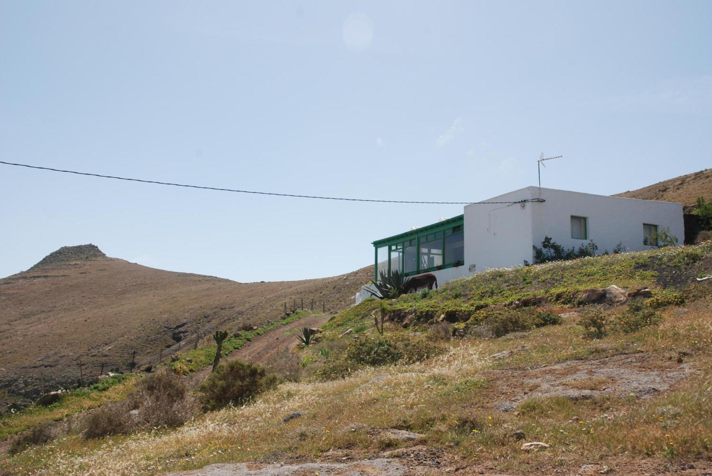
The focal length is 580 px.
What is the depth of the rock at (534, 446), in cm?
652.7
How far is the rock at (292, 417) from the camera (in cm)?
1029.7
